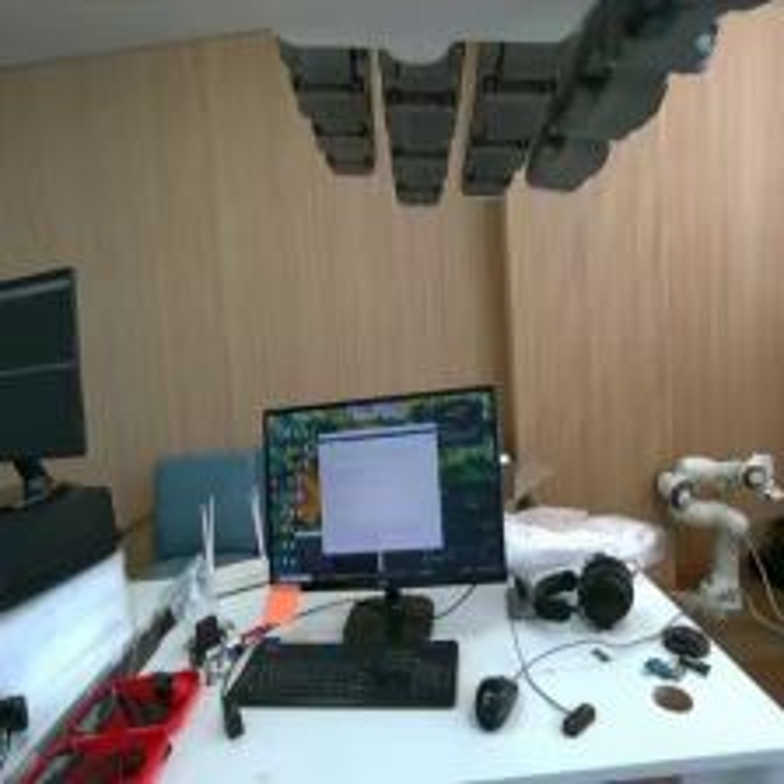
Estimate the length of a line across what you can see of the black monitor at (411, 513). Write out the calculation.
Physical span ≈ 55.0 cm
Endpoints: (266, 523), (503, 508)
Span in the image = √((503 − 266)² + (523 − 508)²) = 237 px
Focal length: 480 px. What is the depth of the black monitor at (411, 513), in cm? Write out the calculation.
Depth = focal length × physical span / span in the image = 480 × 55.0 / 237 = 111.4 cm
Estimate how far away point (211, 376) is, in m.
2.92
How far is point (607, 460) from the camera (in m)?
2.64
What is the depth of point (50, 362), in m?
1.12
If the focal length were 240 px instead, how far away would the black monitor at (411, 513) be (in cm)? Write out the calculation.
Depth = focal length × physical span / span in the image = 240 × 55.0 / 237 = 55.7 cm
